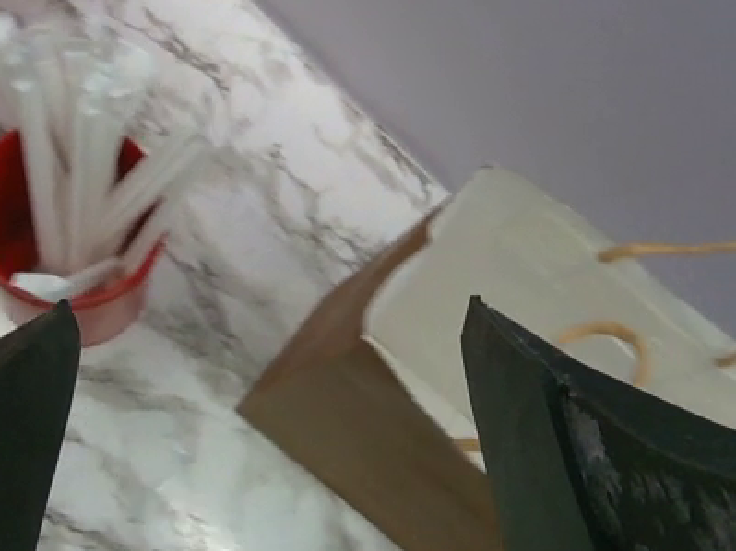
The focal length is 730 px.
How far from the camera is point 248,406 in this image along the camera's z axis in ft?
1.637

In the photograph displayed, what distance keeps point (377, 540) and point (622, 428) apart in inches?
19.12

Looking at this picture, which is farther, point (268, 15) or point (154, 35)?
point (268, 15)

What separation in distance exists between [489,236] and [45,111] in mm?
225

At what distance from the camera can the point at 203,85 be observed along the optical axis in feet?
1.923

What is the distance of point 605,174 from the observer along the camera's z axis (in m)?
0.519

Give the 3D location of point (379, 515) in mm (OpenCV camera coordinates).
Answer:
(6, 160, 499)

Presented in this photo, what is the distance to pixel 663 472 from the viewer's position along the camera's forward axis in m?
0.074

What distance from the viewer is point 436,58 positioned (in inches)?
21.20

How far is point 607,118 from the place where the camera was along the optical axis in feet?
1.580

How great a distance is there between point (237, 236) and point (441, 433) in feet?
1.031

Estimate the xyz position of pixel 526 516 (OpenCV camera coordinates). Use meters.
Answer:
(0.024, 0.037, 0.117)

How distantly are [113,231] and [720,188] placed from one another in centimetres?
37.1

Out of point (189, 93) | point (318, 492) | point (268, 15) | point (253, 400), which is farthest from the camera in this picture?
point (268, 15)

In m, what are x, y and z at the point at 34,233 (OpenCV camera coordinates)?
(-0.218, -0.027, 0.454)

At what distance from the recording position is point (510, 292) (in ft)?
1.096

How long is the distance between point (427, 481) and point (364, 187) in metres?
0.308

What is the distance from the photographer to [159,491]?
495 mm

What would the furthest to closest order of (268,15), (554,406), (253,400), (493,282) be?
(268,15)
(253,400)
(493,282)
(554,406)

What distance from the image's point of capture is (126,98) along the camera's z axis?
13.35 inches

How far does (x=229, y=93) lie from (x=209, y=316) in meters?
0.192

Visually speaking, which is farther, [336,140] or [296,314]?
[336,140]

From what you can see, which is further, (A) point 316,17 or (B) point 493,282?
(A) point 316,17
